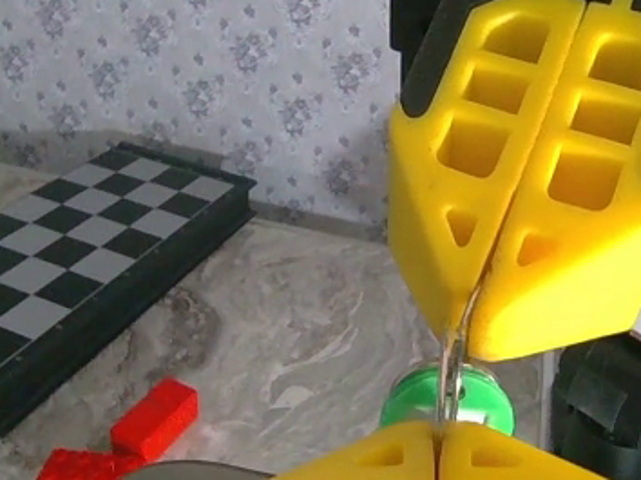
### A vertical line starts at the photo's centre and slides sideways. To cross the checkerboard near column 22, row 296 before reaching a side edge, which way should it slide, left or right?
left

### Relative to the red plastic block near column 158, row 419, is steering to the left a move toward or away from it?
toward

